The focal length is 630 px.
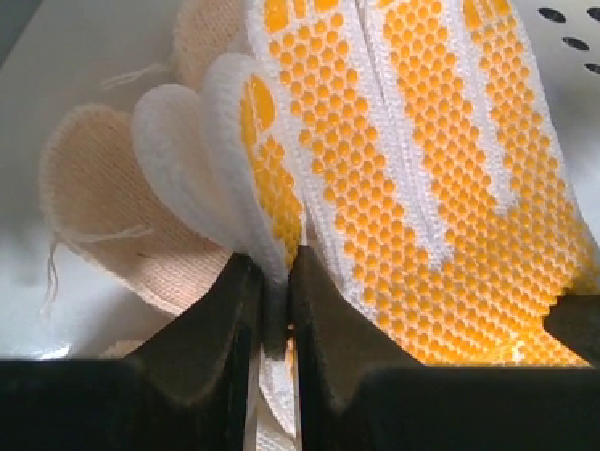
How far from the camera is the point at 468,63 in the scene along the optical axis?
0.529 feet

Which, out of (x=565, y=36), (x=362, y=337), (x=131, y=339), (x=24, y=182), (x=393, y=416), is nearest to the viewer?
(x=393, y=416)

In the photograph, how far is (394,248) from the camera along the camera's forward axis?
0.159 m

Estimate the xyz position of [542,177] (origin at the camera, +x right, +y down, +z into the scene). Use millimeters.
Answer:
(68, -13, 177)

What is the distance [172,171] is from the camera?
0.395ft

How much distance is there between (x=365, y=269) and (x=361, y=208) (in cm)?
1.5

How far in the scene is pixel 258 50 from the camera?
0.131m

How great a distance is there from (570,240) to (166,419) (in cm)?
16.3

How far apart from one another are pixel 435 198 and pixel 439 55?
36 millimetres

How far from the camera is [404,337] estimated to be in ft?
0.531

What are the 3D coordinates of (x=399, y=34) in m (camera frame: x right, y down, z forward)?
(0.024, -0.046, 0.149)

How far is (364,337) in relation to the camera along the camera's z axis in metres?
0.091

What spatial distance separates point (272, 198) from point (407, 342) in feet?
0.190

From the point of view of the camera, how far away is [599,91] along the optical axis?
0.209m

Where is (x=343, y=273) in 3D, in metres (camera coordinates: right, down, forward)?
(0.010, 0.011, 0.152)

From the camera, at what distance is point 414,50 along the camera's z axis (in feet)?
0.501

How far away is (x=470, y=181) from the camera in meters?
0.167

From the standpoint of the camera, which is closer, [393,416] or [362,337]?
[393,416]

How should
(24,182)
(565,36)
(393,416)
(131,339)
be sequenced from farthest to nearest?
(565,36) > (131,339) > (24,182) > (393,416)

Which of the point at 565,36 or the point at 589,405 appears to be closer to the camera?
the point at 589,405

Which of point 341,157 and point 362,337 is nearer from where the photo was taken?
point 362,337

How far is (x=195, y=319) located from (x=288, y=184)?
0.048m

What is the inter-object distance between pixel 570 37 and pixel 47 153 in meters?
0.151
